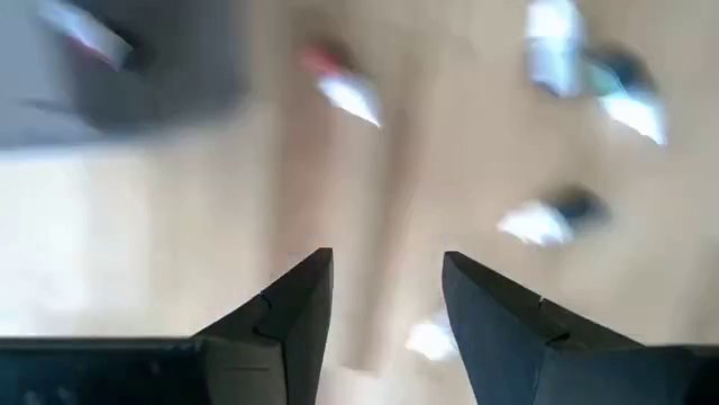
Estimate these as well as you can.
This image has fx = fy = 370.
Question: Give me the depth of the surface at (612,203). Report lengths in cm. Roughly is fine. Digits only.
Answer: 21

Question: Work out whether the surface at (243,95) or the surface at (100,259) is the more distant one.
Answer: surface at (100,259)

Question: Report the depth value at the surface at (60,190). Report lengths in cm. Roughly is fine. Digits only.
Answer: 25

